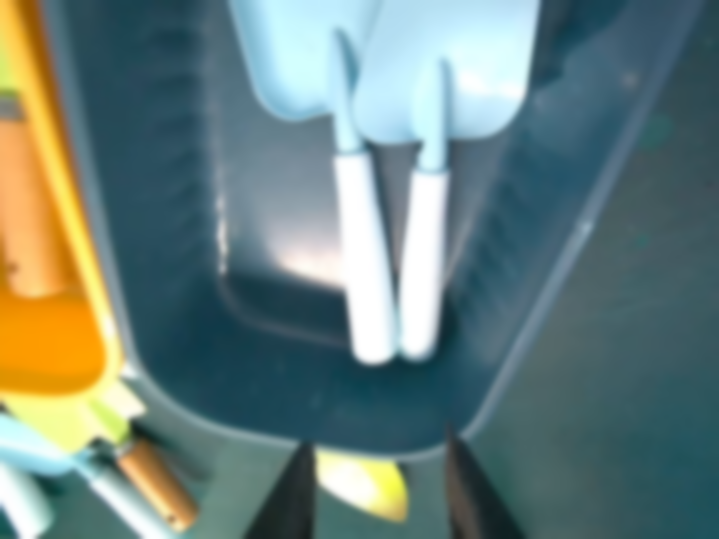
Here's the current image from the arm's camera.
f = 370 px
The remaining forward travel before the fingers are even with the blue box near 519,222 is 8 centimetres.
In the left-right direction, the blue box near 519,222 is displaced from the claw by 6 centimetres to the right.
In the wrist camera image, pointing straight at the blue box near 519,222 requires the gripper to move up.
